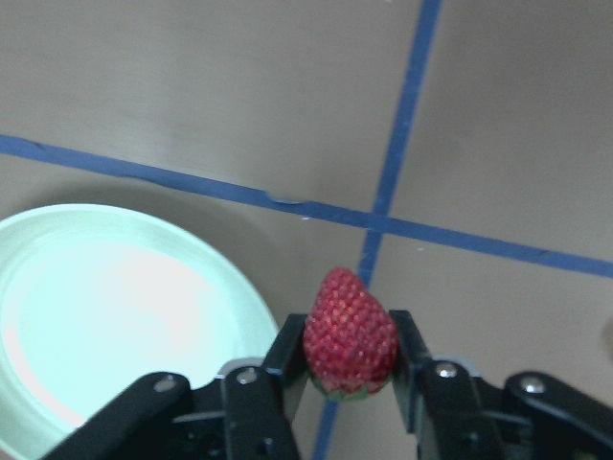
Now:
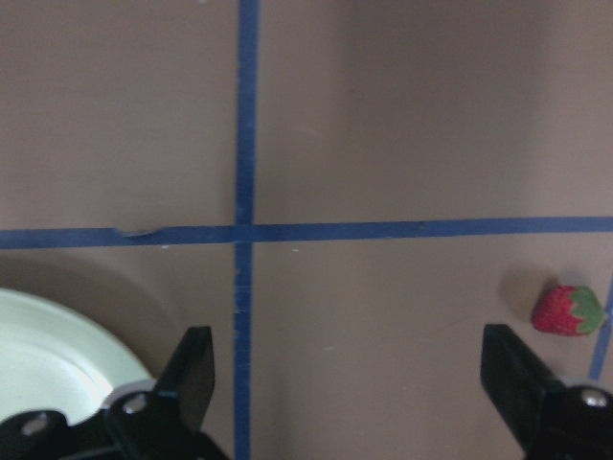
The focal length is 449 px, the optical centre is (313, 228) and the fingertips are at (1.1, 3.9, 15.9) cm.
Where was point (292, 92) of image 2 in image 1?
[452, 102]
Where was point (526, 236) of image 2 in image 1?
out of view
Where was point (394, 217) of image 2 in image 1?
[520, 239]
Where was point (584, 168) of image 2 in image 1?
out of view
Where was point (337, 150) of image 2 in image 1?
[482, 165]
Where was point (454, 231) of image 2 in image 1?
[574, 266]
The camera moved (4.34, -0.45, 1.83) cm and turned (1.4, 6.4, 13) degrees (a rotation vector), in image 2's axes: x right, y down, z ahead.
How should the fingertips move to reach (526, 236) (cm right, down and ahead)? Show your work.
Same point in image 1: out of view, so can't triangulate
Depth: about 26.7 cm
Right of the camera = (x - centre x) * depth / focal length = (526 - 313) * 26.7 / 449 = 12.7 cm
Down from the camera = (y - centre y) * depth / focal length = (236 - 228) * 26.7 / 449 = 0.5 cm
Offset = (right, down, depth) - fingertips = (12.7, 0.5, 26.7) - (1.1, 3.9, 15.9) = (11.6, -3.4, 10.8) cm
Between the fingers? no
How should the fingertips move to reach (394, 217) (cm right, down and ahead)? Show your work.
Same point in image 1: (520, 239)
Lens distortion: small
Without the rotation = (520, 239) rotated by (-1.4, -6.4, -13) degrees = (461, 210)
Disparity in x = 461 - 394 = 67 px
Pixels from centre = 461 - 313 = 148 px
Depth = (focal length * move right - pixels from centre * move ahead) / disparity = (449 * 4.34 - 148 * 1.83) / 67 = (1948.66 - 270.84) / 67 = 1677.82 / 67 = 25.0 cm
Right of the camera = (x - centre x) * depth / focal length = (394 - 313) * 25.0 / 449 = 4.5 cm
Down from the camera = (y - centre y) * depth / focal length = (217 - 228) * 25.0 / 449 = -0.6 cm
Offset = (right, down, depth) - fingertips = (4.5, -0.6, 25.0) - (1.1, 3.9, 15.9) = (3.4, -4.5, 9.1) cm
Between the fingers? no
